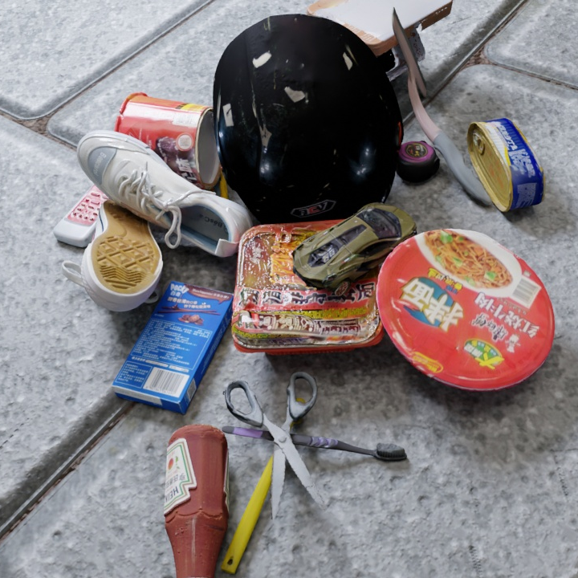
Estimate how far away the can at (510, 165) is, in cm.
95.8
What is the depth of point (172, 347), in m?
0.829
